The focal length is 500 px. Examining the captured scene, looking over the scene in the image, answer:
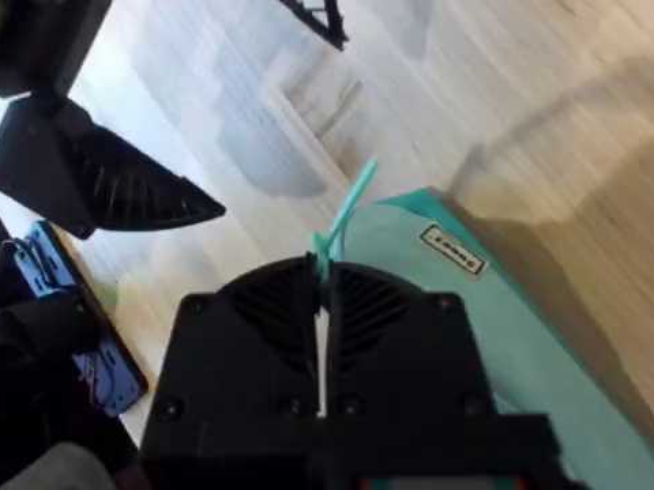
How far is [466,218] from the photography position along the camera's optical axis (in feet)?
0.943

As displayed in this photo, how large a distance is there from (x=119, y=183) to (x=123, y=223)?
0.065 ft

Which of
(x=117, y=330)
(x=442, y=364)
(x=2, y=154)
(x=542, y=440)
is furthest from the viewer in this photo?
(x=117, y=330)

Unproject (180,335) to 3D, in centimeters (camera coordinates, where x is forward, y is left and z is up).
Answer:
(13.5, 4.0, -2.5)

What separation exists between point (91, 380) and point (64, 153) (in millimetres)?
343

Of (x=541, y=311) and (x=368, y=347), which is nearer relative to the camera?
(x=368, y=347)

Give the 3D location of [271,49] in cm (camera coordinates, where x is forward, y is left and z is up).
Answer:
(32.9, 3.7, 13.0)

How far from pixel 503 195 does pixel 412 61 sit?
0.092 m

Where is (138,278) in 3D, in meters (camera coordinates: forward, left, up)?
(0.444, 0.169, -0.030)

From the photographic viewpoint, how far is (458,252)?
242 millimetres

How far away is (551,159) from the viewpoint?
10.22 inches

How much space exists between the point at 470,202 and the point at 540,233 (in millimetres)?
40

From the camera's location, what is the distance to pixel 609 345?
0.263 metres

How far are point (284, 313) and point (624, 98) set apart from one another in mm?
200

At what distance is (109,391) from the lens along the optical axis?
475 millimetres

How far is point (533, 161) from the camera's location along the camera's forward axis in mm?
264

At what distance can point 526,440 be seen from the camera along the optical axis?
99 millimetres

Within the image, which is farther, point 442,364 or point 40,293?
point 40,293

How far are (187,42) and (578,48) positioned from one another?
0.260 meters

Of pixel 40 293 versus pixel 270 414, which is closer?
pixel 270 414

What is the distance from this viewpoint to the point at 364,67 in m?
0.300

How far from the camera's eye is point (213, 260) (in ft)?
1.294

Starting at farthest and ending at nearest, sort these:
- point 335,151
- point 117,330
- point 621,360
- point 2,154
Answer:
1. point 117,330
2. point 335,151
3. point 621,360
4. point 2,154
